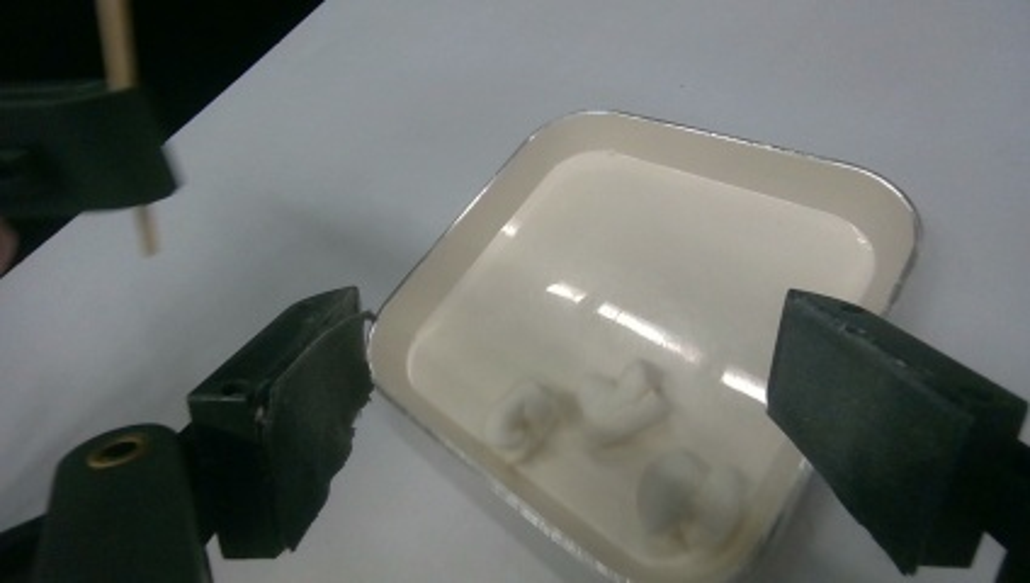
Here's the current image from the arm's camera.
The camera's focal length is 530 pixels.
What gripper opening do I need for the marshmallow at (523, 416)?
Approximately 2.4 centimeters.
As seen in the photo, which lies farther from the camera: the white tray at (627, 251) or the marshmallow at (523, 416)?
The white tray.
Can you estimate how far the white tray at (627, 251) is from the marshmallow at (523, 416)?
Approximately 8.0 centimeters.
